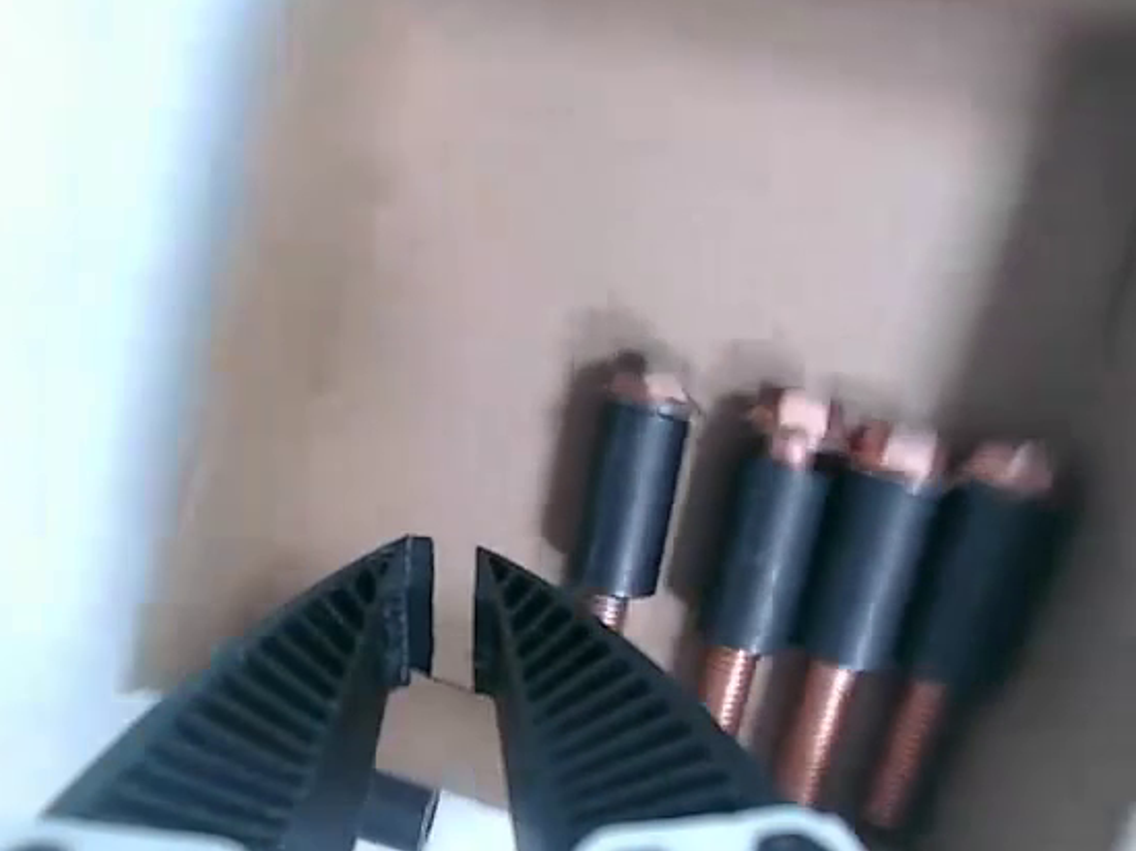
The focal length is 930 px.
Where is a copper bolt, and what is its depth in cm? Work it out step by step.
Pixel: (922, 707)
Edge pixels: (877, 827), (932, 682)
Span in the image = √((932 − 877)² + (827 − 682)²) = 155 px
Actual span ≈ 3.0 cm
Distance = focal length × actual span / span in the image = 930 × 3.0 / 155 = 18.0 cm
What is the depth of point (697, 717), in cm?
9.7
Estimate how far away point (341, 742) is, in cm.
10.3
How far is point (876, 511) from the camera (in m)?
0.165
